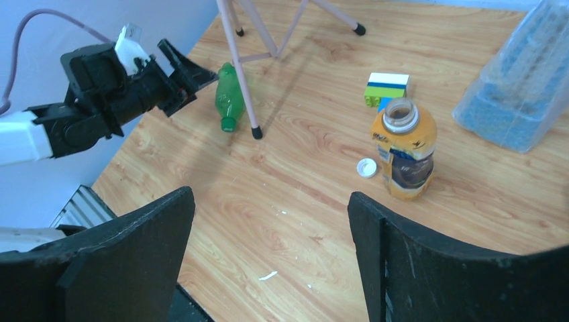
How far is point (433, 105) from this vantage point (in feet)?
1.55

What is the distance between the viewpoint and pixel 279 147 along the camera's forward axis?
56.1 cm

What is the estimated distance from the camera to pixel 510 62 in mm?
316

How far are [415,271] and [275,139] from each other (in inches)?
19.93

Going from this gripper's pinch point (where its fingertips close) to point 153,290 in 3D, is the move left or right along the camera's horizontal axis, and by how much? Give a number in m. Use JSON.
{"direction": "left", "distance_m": 0.040}

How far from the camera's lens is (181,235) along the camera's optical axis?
0.13 metres

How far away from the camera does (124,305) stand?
3.36 inches

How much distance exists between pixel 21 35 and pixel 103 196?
0.37 m

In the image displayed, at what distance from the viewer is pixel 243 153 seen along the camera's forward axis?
0.59 metres

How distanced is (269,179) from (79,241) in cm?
46.1

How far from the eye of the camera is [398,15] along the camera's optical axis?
57.6 centimetres

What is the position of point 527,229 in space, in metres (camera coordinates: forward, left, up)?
(0.360, -0.311, -0.088)

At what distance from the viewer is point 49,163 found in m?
0.68

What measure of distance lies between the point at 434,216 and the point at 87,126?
512mm

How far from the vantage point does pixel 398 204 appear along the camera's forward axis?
0.43 metres

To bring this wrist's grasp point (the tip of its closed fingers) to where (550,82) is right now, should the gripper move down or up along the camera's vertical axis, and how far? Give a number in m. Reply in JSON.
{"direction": "up", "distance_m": 0.100}

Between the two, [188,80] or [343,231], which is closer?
[343,231]

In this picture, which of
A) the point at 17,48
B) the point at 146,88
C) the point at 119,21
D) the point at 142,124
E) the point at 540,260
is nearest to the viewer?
the point at 540,260

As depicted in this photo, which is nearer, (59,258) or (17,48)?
(59,258)

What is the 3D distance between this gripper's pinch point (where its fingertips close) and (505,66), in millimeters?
335

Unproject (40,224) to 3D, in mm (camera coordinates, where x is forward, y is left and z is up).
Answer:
(714, 604, -163)

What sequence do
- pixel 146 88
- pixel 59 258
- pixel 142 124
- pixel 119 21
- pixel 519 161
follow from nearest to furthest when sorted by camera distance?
pixel 59 258
pixel 519 161
pixel 146 88
pixel 119 21
pixel 142 124

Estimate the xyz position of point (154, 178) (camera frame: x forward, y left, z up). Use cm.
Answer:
(66.3, 29.3, -4.3)

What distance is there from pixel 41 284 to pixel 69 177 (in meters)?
0.83

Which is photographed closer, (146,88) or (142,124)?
(146,88)

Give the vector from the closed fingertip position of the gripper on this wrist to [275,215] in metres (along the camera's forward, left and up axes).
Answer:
(0.356, 0.005, -0.079)

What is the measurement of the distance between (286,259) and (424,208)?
0.736ft
